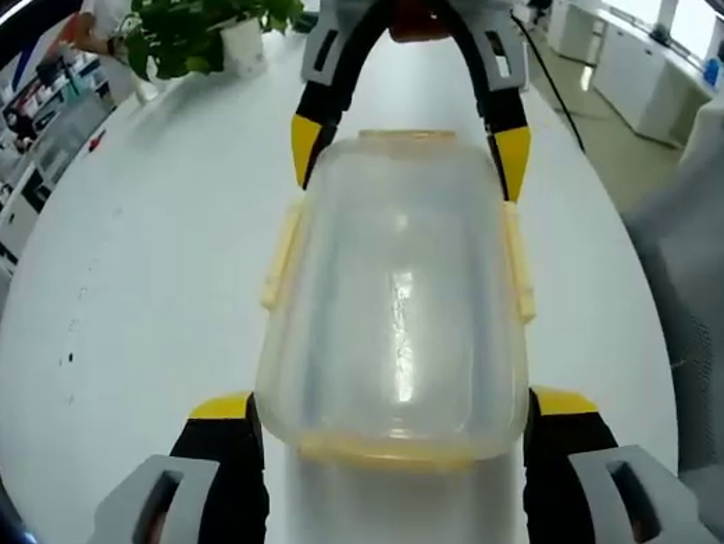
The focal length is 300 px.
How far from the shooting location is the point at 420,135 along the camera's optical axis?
164 mm

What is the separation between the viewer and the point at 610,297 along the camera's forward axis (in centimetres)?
17.0

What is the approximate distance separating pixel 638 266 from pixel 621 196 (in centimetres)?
159.2

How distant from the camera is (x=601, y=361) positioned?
0.493ft

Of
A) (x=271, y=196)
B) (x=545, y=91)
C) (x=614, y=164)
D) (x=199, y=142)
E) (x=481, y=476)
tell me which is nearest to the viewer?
(x=481, y=476)

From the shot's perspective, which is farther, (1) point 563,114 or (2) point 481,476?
(1) point 563,114

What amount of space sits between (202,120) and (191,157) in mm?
111

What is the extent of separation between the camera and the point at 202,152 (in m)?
0.329

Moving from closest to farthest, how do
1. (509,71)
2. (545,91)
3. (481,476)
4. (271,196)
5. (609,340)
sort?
1. (509,71)
2. (481,476)
3. (609,340)
4. (271,196)
5. (545,91)

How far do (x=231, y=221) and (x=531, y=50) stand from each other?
3.472 meters

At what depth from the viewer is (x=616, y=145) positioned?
133.8 centimetres

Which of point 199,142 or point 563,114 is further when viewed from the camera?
point 563,114

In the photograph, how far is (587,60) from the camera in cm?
194.5

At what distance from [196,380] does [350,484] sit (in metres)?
0.131

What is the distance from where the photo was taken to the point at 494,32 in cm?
10.2

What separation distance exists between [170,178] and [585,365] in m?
0.474

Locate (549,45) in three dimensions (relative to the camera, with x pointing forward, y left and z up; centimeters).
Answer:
(215.7, -213.4, 267.2)

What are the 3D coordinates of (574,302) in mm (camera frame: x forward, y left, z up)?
(175, -154, -25)

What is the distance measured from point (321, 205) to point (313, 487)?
16.8 centimetres

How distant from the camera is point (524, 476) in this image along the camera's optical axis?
0.416 ft

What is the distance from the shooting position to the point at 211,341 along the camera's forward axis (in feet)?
0.655

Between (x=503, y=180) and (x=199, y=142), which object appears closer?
(x=503, y=180)

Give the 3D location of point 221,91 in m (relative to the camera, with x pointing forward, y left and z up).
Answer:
(0.435, 0.276, 0.332)
